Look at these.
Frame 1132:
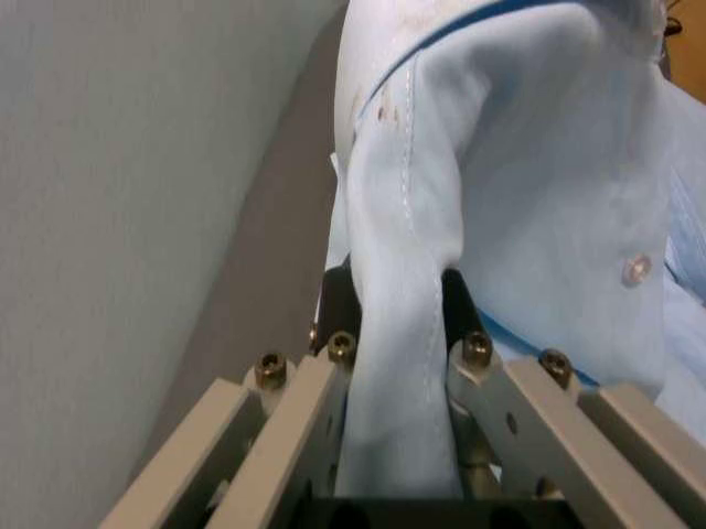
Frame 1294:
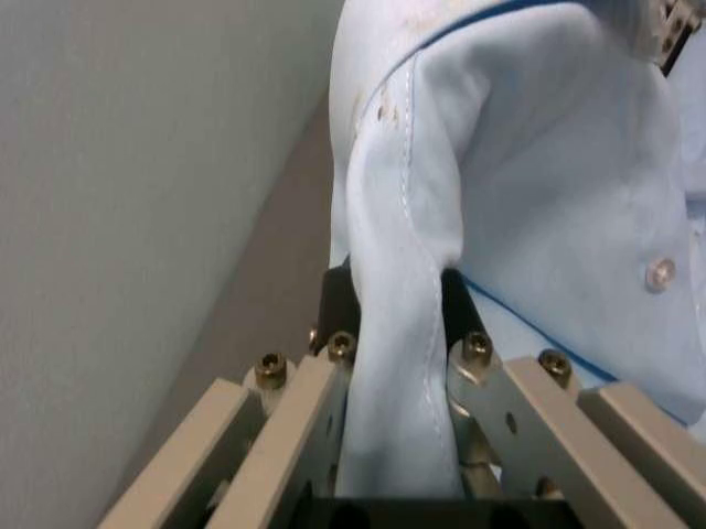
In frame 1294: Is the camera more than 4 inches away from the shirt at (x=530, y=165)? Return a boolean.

true

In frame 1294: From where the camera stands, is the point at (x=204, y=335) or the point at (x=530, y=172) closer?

the point at (x=530, y=172)

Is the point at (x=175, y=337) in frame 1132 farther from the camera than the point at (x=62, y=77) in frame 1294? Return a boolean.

true

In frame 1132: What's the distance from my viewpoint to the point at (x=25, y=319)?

approx. 14.9 inches

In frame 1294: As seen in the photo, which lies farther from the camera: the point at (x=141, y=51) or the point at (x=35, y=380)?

the point at (x=141, y=51)

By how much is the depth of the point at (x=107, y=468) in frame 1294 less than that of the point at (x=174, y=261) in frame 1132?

3.4 inches

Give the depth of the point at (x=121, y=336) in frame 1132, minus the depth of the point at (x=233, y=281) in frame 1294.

-3.6 inches

